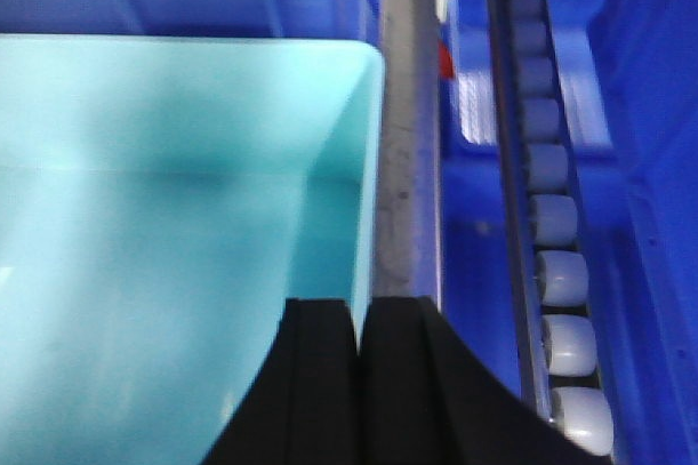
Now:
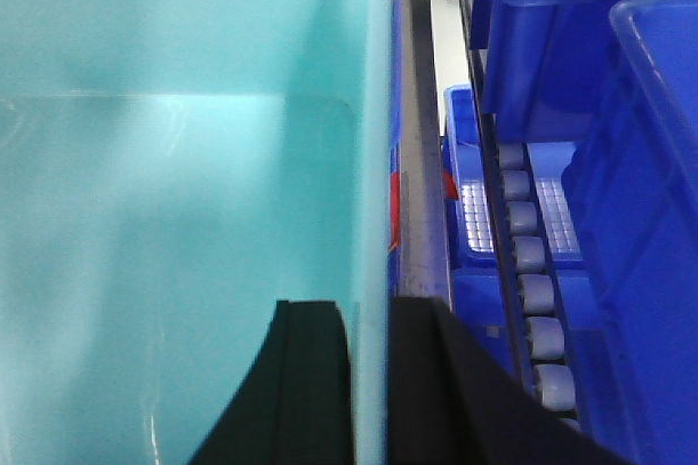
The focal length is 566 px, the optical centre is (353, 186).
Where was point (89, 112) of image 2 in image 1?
out of view
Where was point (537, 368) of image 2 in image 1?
[541, 255]
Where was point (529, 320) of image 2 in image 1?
[535, 199]
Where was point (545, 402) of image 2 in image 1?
[549, 294]
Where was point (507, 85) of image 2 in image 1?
out of view
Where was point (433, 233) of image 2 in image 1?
[420, 91]
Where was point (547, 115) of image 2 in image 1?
out of view
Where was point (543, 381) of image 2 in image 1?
[547, 271]
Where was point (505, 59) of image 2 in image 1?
out of view
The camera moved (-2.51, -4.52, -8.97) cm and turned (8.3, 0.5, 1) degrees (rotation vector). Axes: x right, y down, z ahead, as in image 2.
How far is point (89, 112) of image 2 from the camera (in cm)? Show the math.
Same point in image 1: out of view, so can't triangulate
Depth by eye ≈ 21.5 cm
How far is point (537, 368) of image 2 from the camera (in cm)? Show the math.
Same point in image 1: (541, 255)
Lens distortion: small
Without the rotation = (541, 255) rotated by (-8.3, -0.5, -1) degrees = (543, 337)
Parallax in y = 337 − 368 = -31 px
Pixels from centre = 337 − 186 = 151 px
Depth = (focal length × move down − pixels from centre × move ahead) / parallax = (566 × (-4.52) − 151 × (-8.97)) / (-31) = (-2558.32 − (-1354.47)) / (-31) = -1203.85 / (-31) = 38.8 cm
